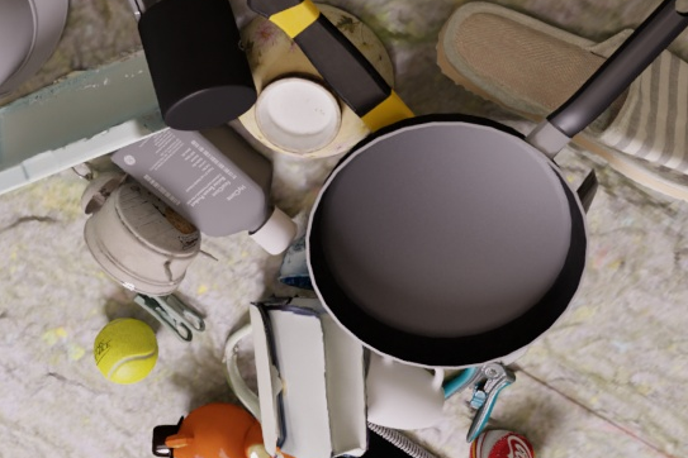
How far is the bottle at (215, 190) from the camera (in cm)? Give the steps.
Edges: (145, 138), (286, 249)
Real size ≈ 16.1 cm
Size in pixels = sqrt((286 - 145)^2 + (249 - 138)^2) = 179 px
Focal length ≈ 1160 px
Depth = focal length * real size / size in pixels = 1160 * 16.1 / 179 = 104.3 cm
